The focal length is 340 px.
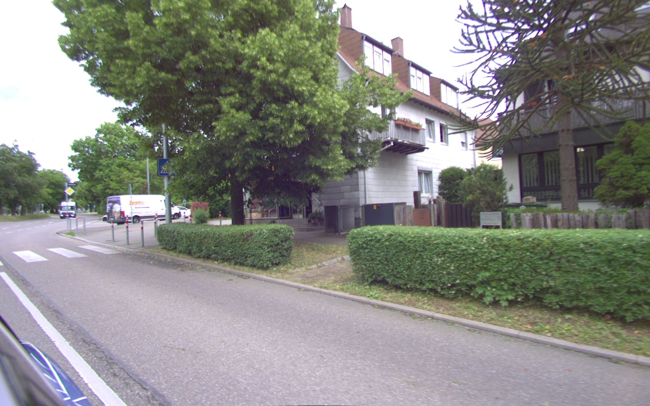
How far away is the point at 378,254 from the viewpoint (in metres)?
9.22

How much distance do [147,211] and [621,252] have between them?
32.4 meters

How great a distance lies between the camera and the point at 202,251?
9.17 m

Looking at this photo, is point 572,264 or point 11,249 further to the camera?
point 11,249

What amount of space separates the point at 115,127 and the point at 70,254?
49997mm

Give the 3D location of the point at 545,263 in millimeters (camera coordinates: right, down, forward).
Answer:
(2682, 713, 4017)

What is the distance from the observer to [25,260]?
10175 millimetres

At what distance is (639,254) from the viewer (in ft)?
11.4

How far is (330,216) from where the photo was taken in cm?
1405

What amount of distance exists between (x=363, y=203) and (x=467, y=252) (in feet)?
33.5

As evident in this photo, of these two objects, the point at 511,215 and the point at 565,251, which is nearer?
the point at 565,251

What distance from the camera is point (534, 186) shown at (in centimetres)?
1241

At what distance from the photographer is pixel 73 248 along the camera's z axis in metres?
13.3

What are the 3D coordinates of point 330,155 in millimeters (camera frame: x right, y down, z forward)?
(288, -1281, 9502)

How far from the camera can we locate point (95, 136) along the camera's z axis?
53159 millimetres

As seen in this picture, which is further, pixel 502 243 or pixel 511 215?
pixel 511 215

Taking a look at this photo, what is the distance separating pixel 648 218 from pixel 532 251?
6151mm

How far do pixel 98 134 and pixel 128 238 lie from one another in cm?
4772

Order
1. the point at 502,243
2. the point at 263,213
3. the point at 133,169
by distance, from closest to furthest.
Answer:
the point at 502,243 → the point at 263,213 → the point at 133,169

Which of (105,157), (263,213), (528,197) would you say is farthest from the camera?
(105,157)

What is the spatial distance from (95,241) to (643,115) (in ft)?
69.5

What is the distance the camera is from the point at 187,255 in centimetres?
953

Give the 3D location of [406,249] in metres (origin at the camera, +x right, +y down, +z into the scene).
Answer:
(1.31, 0.70, 5.11)
